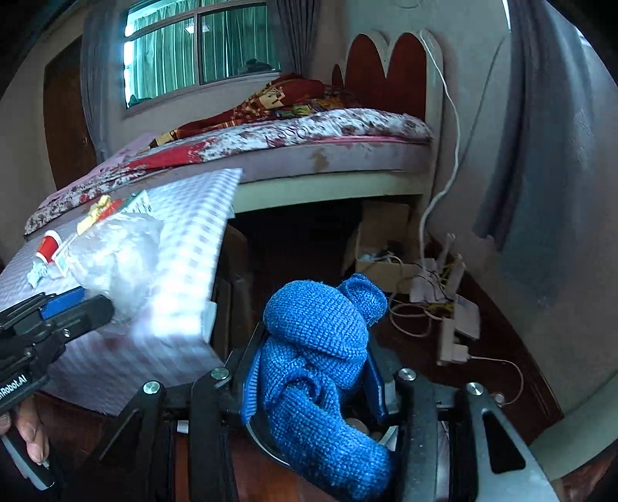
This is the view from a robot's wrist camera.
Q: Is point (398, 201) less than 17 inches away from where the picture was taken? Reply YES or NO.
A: NO
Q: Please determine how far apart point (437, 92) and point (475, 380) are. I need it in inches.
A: Estimated: 36.9 inches.
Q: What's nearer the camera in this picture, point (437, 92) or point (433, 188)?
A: point (437, 92)
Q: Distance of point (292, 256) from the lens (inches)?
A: Its depth is about 38.0 inches.
